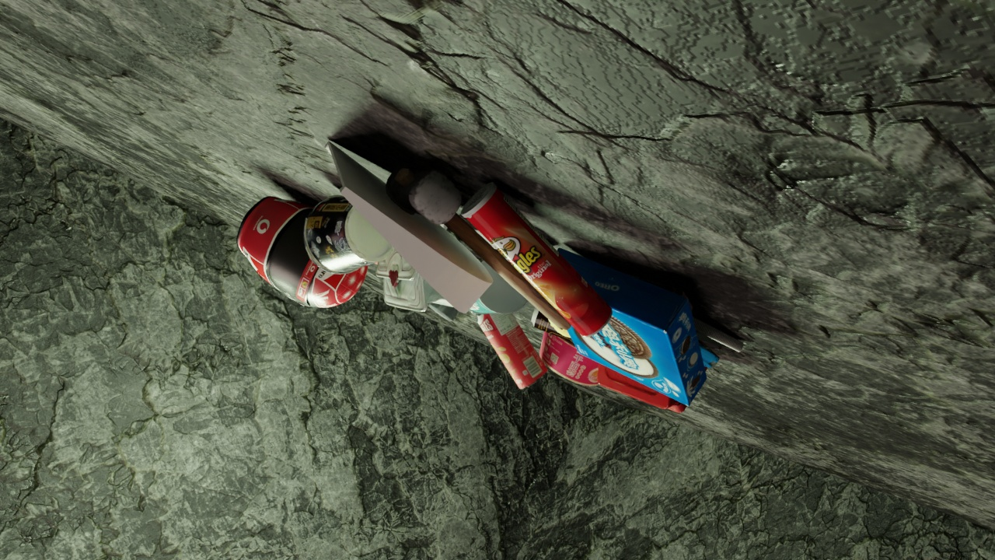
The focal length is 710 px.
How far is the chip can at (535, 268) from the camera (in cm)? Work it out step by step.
Opposite edges: (473, 195), (603, 326)
Actual size across the line of sight ≈ 21.7 cm
Apparent size = √((603 − 473)² + (326 − 195)²) = 185 px
Depth = focal length × actual size / apparent size = 710 × 21.7 / 185 = 83.3 cm
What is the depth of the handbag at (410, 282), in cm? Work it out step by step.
Opposite edges: (394, 251), (452, 308)
Actual size across the line of sight ≈ 14.1 cm
Apparent size = √((452 − 394)² + (308 − 251)²) = 81 px
Depth = focal length × actual size / apparent size = 710 × 14.1 / 81 = 123.6 cm
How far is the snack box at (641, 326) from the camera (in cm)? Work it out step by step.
Opposite edges: (558, 250), (689, 405)
Actual size across the line of sight ≈ 28.1 cm
Apparent size = √((689 − 558)² + (405 − 250)²) = 203 px
Depth = focal length × actual size / apparent size = 710 × 28.1 / 203 = 98.3 cm
